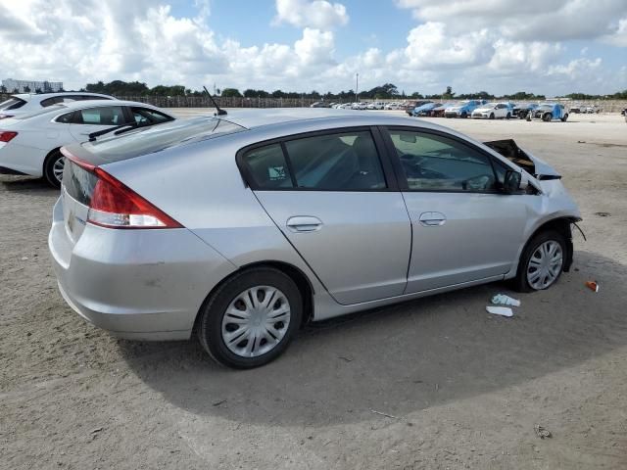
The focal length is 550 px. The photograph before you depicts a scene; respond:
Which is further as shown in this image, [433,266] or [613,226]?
[613,226]

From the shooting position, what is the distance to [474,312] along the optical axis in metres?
4.61

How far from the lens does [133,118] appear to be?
10.5m

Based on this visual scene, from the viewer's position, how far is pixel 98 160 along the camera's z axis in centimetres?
338

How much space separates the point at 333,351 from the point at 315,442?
1038mm

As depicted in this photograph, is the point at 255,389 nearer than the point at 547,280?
Yes

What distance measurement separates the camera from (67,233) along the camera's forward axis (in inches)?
141

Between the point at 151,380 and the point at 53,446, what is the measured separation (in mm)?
746

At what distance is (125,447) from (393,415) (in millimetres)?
1449

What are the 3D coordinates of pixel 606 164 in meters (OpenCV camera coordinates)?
(7.80, -1.89, 14.66)

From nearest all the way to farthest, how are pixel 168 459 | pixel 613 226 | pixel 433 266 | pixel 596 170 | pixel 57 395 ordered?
pixel 168 459, pixel 57 395, pixel 433 266, pixel 613 226, pixel 596 170

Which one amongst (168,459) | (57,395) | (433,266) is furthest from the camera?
(433,266)

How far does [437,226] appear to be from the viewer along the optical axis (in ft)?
13.5

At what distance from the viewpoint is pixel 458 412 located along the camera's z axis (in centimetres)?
318

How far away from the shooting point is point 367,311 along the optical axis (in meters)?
4.56

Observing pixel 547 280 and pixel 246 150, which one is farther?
pixel 547 280

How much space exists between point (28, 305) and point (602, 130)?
113ft

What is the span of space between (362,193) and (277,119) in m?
0.80

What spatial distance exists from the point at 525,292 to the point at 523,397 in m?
1.86

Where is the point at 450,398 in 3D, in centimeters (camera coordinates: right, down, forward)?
(82, 98, 332)

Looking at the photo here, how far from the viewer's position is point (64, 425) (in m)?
2.98

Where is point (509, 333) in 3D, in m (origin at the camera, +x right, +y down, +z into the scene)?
(1.51, 0.76, 4.25)

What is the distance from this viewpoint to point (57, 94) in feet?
39.0
